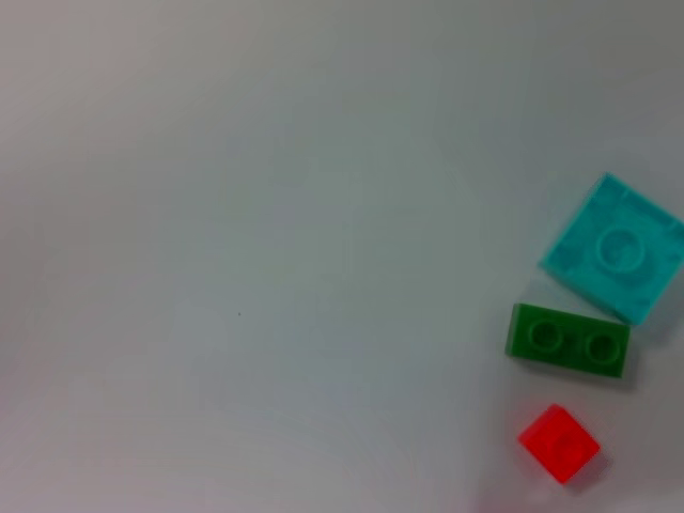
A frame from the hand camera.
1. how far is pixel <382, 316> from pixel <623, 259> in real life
Around 0.073 metres, point to point.
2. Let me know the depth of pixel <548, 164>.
About 0.203 metres.
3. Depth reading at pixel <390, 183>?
About 0.206 metres from the camera.
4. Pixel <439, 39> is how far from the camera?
I'd say 0.209 metres.
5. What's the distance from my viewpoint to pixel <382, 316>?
I'd estimate 0.202 metres.
